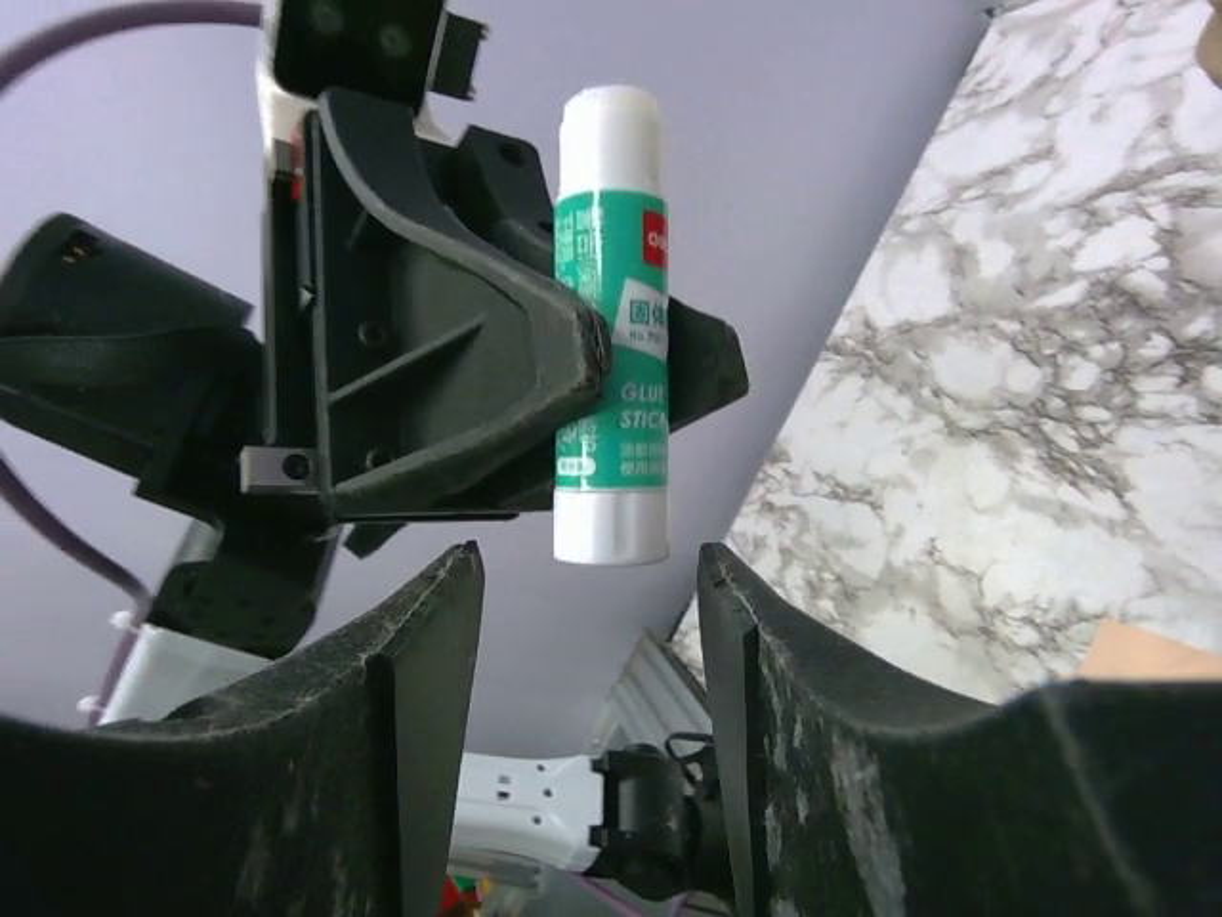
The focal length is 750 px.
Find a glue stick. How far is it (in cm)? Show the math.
Location: (608, 224)
Opposite edges: (611, 86), (611, 564)
Size in the image = 564 - 86 = 478 px
Real size ~ 7.5 cm
Depth = focal length * real size / size in the image = 750 * 7.5 / 478 = 11.8 cm
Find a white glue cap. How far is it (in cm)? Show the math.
Location: (613, 123)
Opposite edges: (610, 86), (610, 188)
Size in the image = 188 - 86 = 102 px
Real size ~ 1.7 cm
Depth = focal length * real size / size in the image = 750 * 1.7 / 102 = 12.5 cm
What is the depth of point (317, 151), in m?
0.17
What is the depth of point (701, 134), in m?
0.72
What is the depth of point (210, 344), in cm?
22.7
